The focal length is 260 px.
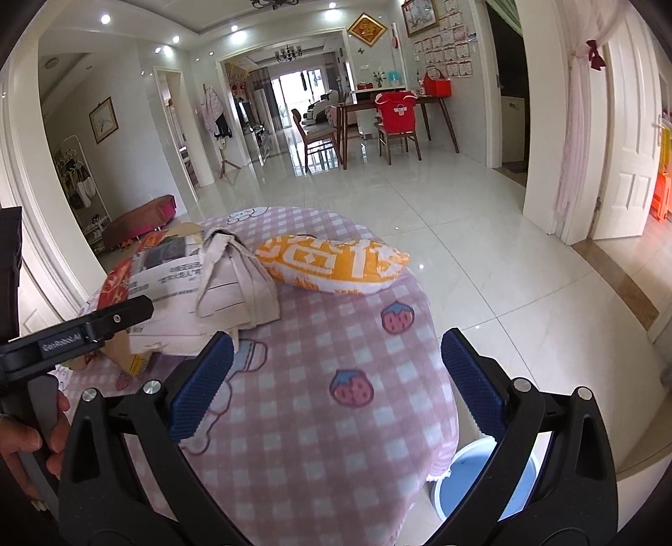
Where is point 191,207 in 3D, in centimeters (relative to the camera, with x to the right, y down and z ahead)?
(-182.6, -64.4, 287.3)

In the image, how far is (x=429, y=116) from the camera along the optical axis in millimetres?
3019

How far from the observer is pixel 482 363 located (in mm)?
79

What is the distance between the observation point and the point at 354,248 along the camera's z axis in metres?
0.201

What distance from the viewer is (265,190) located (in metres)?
2.740

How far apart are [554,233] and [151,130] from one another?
3.824 meters

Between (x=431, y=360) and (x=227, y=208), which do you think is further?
(x=227, y=208)

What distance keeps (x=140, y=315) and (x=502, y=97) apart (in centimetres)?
290.7

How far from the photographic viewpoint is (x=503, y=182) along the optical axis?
6.189 ft

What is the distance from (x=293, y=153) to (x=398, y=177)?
2.308 m

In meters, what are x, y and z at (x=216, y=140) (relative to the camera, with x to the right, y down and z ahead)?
(-1.918, -1.895, 3.543)

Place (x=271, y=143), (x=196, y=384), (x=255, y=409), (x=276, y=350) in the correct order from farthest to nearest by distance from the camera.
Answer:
(x=271, y=143) > (x=276, y=350) > (x=255, y=409) > (x=196, y=384)

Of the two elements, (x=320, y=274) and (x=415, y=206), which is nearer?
(x=320, y=274)

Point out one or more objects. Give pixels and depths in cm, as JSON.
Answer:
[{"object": "checked tablecloth", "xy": [319, 420], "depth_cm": 12.9}, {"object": "orange snack bag", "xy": [336, 265], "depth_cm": 19.6}]

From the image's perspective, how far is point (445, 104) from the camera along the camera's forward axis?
2.545 meters

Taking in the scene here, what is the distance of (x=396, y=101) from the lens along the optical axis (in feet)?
7.213

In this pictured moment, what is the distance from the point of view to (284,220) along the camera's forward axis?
13.76 inches

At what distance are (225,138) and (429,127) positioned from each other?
3.134 metres
